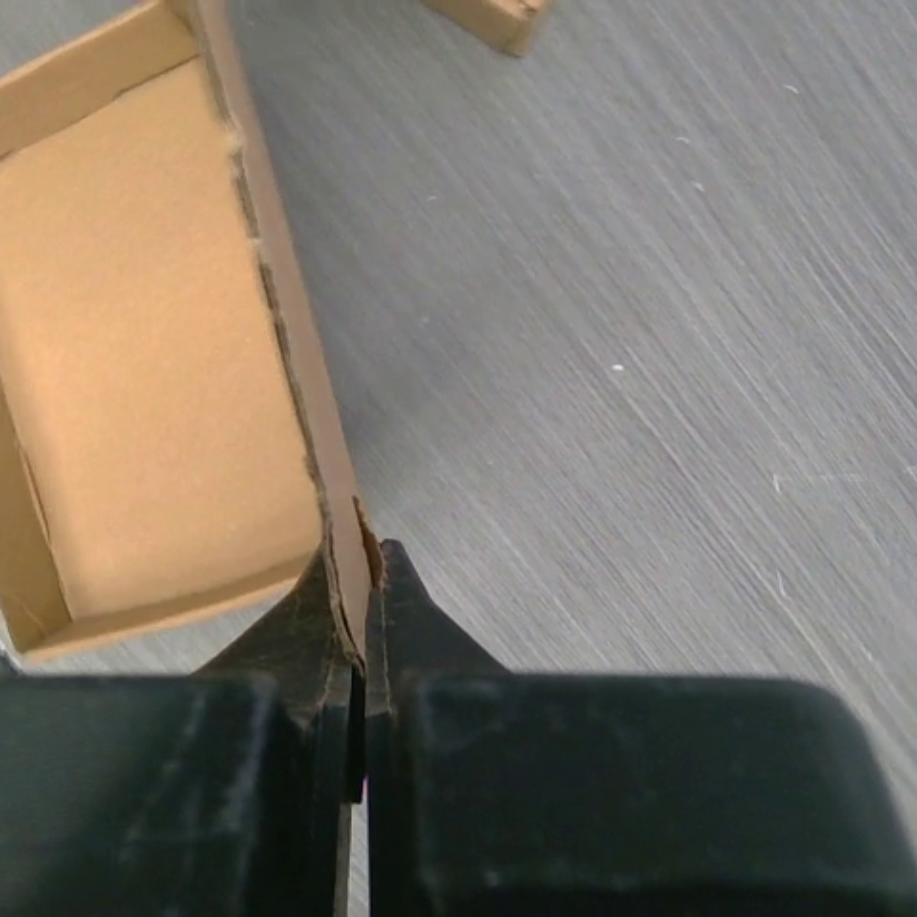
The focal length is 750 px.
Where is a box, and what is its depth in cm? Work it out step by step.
Location: (88, 224)
Endpoints: (39, 59), (200, 615)
Apparent size = √((200 - 39)² + (615 - 59)²) = 579 px
True size ≈ 21.1 cm
Distance = focal length × true size / apparent size = 750 × 21.1 / 579 = 27.3 cm
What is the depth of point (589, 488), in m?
0.341
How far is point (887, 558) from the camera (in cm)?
35.7
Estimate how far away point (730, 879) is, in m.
0.029
